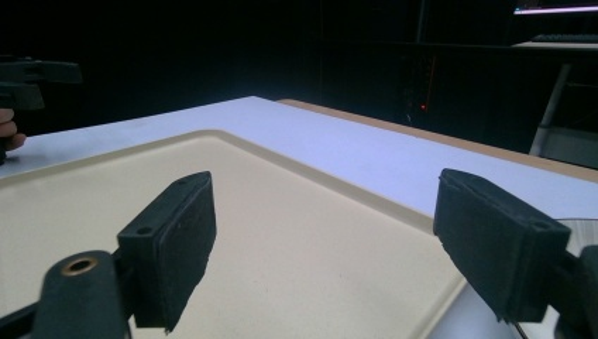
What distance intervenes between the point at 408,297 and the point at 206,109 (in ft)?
1.705

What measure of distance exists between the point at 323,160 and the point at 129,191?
21.6 centimetres

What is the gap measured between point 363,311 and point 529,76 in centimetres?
166.7

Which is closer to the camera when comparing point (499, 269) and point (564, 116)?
point (499, 269)

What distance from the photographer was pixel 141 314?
6.6 cm

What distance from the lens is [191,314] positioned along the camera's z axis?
0.175 metres

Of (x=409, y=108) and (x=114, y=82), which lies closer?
(x=114, y=82)

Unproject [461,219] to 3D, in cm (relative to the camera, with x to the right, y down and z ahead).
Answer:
(4.6, 1.4, 8.6)

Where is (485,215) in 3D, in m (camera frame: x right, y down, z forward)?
(0.047, 0.012, 0.077)

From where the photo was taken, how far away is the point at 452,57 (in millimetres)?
1072

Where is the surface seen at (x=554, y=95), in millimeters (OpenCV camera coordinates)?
(1080, -311, 1280)

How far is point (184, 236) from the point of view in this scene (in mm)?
75

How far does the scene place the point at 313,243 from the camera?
23.0 centimetres

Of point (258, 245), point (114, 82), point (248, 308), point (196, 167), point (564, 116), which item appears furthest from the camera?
point (564, 116)

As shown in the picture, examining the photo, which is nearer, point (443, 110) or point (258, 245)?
point (258, 245)

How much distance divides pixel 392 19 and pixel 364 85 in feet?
1.179

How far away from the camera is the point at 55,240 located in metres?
0.234

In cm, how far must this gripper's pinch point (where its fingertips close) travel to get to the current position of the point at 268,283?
11.0

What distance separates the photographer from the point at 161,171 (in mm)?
346

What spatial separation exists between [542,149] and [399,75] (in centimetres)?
76.1

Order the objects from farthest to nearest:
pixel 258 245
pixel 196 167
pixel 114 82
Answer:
pixel 114 82 → pixel 196 167 → pixel 258 245

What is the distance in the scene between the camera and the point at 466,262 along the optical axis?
85mm

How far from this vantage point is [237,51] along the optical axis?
882 mm

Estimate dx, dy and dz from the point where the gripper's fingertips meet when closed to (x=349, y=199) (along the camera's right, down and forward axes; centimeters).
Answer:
(3.8, 2.2, 17.3)

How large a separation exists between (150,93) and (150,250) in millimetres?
749

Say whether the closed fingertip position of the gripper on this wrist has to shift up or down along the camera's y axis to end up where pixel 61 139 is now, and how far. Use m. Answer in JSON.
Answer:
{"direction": "up", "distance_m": 0.051}

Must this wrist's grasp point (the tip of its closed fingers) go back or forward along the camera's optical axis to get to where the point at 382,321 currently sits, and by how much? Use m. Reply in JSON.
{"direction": "forward", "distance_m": 0.056}
